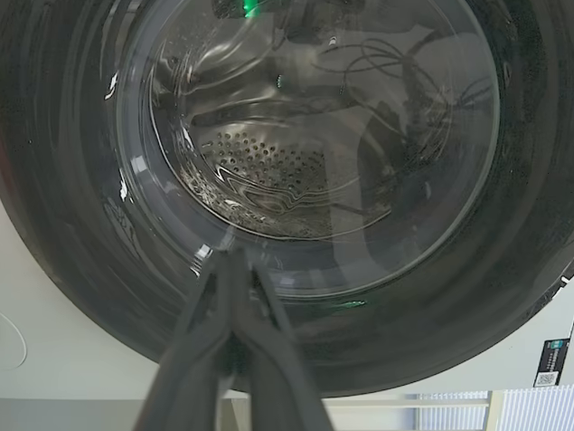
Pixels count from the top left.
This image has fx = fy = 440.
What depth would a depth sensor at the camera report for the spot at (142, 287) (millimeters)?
Depth: 362 mm.
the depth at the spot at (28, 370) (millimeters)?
I'd estimate 463 mm.
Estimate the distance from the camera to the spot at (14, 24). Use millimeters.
Estimated at 251 mm.
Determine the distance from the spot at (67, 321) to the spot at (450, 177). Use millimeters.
Close to 374 mm.
